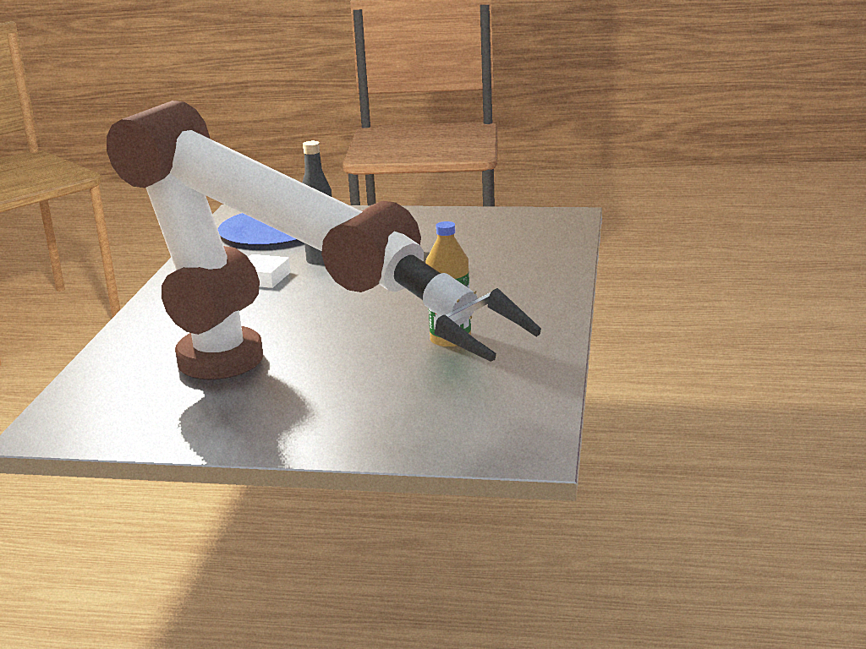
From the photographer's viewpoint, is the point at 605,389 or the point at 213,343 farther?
the point at 605,389

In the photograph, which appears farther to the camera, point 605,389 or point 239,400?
point 605,389

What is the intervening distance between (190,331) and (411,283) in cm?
37.7

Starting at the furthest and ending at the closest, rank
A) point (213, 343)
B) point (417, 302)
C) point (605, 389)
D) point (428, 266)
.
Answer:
1. point (605, 389)
2. point (417, 302)
3. point (213, 343)
4. point (428, 266)

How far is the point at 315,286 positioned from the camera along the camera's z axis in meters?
2.173

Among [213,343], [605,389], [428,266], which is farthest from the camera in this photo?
[605,389]

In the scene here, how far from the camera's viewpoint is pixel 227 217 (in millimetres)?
2542

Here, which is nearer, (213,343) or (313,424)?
(313,424)

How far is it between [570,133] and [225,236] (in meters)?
2.523

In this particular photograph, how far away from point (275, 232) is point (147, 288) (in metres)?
0.332

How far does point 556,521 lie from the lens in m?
2.508

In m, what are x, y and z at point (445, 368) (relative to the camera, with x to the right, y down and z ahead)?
(0.019, 0.069, 1.844)

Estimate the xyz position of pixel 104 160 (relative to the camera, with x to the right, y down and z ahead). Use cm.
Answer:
(-133.0, -66.6, 480.7)

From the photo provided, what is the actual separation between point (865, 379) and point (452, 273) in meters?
1.586

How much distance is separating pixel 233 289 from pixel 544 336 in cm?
50.4

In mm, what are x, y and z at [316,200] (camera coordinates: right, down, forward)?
(-170, -181, 1739)

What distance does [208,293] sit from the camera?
178.0cm

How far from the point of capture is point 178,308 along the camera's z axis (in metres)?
1.824

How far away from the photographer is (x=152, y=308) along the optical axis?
2.116 metres

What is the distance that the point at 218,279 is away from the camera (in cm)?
180.3

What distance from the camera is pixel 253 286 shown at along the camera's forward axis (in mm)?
1863

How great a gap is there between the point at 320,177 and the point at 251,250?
243 mm

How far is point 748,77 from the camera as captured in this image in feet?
14.862
